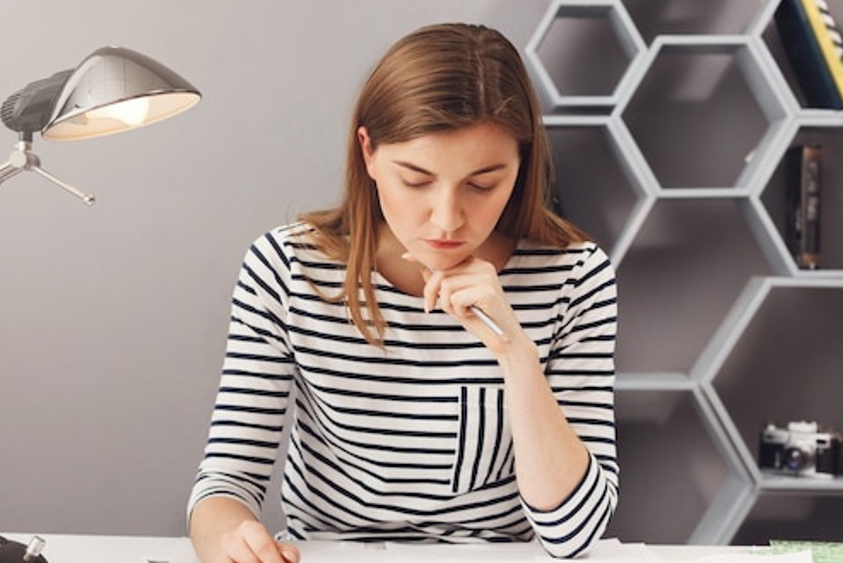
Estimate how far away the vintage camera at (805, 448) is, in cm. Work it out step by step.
Edges: (758, 448), (841, 448)
True span ≈ 17.3 cm
Span in pixels = 841 - 758 = 83 px
Focal length ≈ 1170 px
Depth = focal length * true span / span in pixels = 1170 * 17.3 / 83 = 243.9 cm
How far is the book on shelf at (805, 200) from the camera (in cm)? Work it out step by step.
Edges: (803, 145), (801, 269)
True span ≈ 25.8 cm
Span in pixels = sqrt((803 - 801)^2 + (269 - 145)^2) = 124 px
Depth = focal length * true span / span in pixels = 1170 * 25.8 / 124 = 243.4 cm
